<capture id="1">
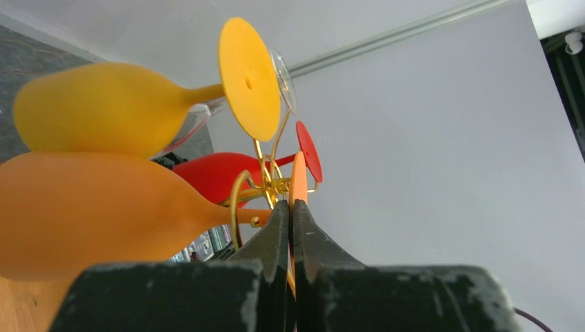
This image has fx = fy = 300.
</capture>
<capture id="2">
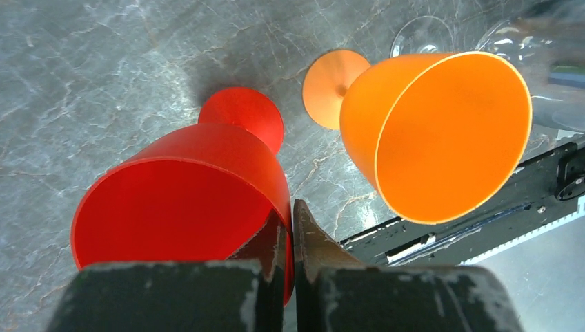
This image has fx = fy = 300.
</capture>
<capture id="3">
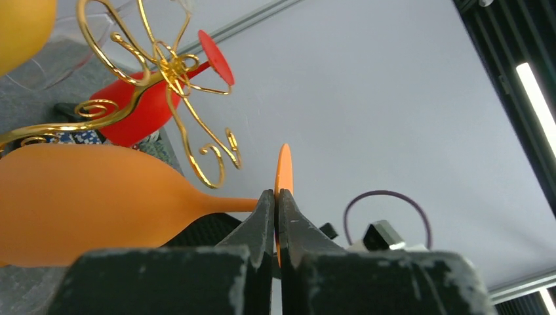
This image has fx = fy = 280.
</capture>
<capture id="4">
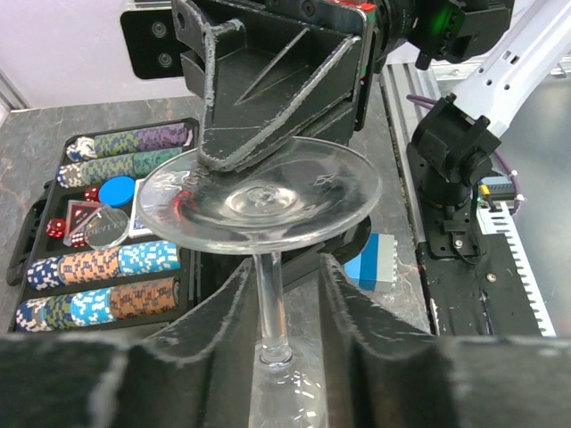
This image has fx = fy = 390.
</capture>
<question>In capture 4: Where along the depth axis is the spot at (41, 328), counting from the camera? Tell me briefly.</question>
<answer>About 42.4 cm.</answer>
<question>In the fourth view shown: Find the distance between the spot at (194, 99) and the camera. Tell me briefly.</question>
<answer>Approximately 71.6 cm.</answer>
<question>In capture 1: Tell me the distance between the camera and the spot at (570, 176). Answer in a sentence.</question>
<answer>I'd say 75.2 cm.</answer>
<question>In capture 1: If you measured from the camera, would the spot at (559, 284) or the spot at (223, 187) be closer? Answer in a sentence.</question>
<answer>It looks like the spot at (223, 187) is nearer.</answer>
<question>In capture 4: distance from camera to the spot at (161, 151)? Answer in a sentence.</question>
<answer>It's about 54.8 cm away.</answer>
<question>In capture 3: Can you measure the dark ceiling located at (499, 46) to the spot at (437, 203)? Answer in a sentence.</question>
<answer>It's about 223.1 cm.</answer>
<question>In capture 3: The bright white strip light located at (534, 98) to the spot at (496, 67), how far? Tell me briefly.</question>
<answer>Looks like 43.8 cm.</answer>
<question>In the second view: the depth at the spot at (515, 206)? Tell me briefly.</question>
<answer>Depth: 39.7 cm.</answer>
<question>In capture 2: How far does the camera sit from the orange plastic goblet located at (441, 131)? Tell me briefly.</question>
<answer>Somewhere near 18.7 cm.</answer>
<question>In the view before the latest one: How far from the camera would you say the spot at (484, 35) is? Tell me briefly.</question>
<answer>Approximately 237.1 cm.</answer>
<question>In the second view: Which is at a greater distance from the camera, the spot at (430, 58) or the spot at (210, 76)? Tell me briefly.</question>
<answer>Probably the spot at (210, 76).</answer>
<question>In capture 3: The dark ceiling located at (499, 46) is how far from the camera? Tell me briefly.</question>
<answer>229.2 cm.</answer>
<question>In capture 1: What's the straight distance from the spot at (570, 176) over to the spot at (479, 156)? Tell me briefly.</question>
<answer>Close to 22.1 cm.</answer>
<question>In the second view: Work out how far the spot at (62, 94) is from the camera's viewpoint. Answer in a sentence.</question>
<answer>The spot at (62, 94) sits about 24.0 cm away.</answer>
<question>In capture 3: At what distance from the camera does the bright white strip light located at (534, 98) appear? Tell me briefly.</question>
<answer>Depth: 216.7 cm.</answer>
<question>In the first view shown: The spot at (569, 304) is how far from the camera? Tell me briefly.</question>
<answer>About 75.0 cm from the camera.</answer>
